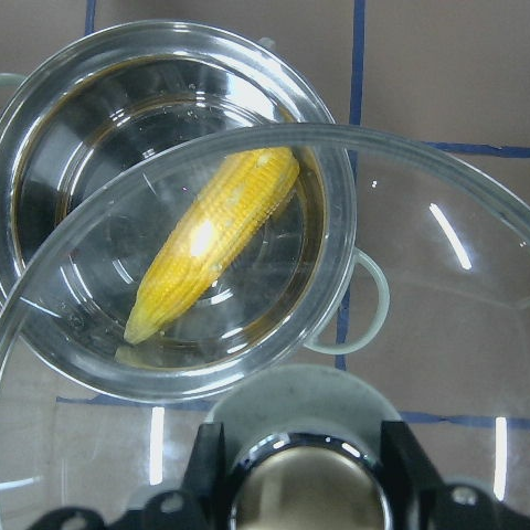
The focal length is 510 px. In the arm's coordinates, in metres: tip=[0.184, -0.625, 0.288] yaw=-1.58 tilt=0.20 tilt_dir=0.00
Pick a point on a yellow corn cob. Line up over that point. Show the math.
Yellow corn cob: at (253, 181)
Where the gripper would land: (301, 449)
Error right in the image ~ -0.018 m
Error up in the image ~ 0.135 m
Image right, in the arm's axes = (cos(yaw), sin(yaw)) = (cos(-1.58), sin(-1.58)) = (-0.009, -1.000)
Image up, in the arm's axes = (-sin(yaw), cos(yaw)) = (1.000, -0.009)
Move = error right * image right + error up * image up = -0.018 * (-0.009, -1.000) + 0.135 * (1.000, -0.009) = (0.135, 0.017) m
New position = tip + move = (0.184, -0.625) + (0.135, 0.017) = (0.319, -0.608) m
Distance to move = sqrt(0.135**2 + 0.017**2) = 0.136 m
Lined up before the move (within 0.02 m)? 0.136 >= 0.02, so no
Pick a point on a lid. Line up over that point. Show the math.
Lid: at (490, 352)
Where the gripper would land: (301, 449)
Error right in the image ~ 0.184 m
Error up in the image ~ 0.004 m
Image right, in the arm's axes = (cos(yaw), sin(yaw)) = (cos(-1.58), sin(-1.58)) = (-0.009, -1.000)
Image up, in the arm's axes = (-sin(yaw), cos(yaw)) = (1.000, -0.009)
Move = error right * image right + error up * image up = 0.184 * (-0.009, -1.000) + 0.004 * (1.000, -0.009) = (0.002, -0.184) m
New position = tip + move = (0.184, -0.625) + (0.002, -0.184) = (0.186, -0.809) m
Distance to move = sqrt(0.002**2 + (-0.184)**2) = 0.184 m
Lined up before the move (within 0.02 m)? 0.184 >= 0.02, so no
